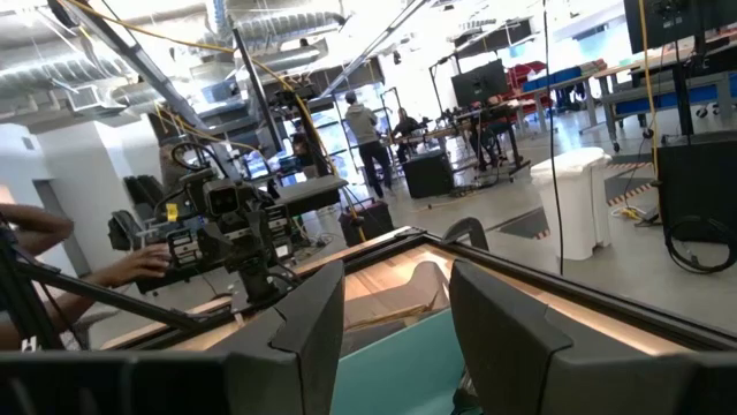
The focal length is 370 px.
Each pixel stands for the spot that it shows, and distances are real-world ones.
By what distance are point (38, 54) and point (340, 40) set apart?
10.656 ft

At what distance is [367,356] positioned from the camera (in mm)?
358

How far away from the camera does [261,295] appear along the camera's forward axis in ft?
2.399

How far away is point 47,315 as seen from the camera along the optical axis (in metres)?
0.649

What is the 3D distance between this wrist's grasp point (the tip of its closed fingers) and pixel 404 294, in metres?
0.415

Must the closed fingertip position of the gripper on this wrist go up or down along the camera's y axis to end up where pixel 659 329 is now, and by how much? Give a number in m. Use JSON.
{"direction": "down", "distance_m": 0.099}

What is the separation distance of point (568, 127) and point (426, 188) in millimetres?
2172

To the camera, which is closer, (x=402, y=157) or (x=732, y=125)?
(x=732, y=125)

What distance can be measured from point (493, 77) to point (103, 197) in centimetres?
483.4

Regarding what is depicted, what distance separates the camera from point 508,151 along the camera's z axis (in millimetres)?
5033

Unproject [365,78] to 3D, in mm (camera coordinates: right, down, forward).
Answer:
(-9, -1844, 5268)

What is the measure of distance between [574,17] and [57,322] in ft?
17.994

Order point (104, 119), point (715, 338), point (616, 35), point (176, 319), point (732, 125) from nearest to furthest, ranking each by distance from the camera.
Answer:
point (715, 338), point (176, 319), point (732, 125), point (616, 35), point (104, 119)

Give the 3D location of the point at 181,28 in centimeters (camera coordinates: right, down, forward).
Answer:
(-183.1, -179.6, 366.8)

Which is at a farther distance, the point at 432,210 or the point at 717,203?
the point at 432,210

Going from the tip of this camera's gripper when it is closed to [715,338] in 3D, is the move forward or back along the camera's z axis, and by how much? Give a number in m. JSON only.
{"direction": "forward", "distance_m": 0.216}

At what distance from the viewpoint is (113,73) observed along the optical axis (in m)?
3.821

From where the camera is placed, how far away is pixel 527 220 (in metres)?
3.082

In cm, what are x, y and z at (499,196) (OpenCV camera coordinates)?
(140.3, -13.9, 393.7)

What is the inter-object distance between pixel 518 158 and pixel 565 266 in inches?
105.36

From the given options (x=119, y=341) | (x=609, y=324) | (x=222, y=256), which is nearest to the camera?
(x=609, y=324)

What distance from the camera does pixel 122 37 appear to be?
270.2 centimetres

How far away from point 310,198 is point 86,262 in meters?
4.876

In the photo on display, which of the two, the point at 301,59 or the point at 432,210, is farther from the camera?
the point at 301,59

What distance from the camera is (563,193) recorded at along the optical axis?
221.5 cm

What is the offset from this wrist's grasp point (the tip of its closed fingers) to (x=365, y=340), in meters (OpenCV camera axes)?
(-0.011, 0.121, 0.290)

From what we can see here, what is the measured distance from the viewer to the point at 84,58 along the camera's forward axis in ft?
11.722
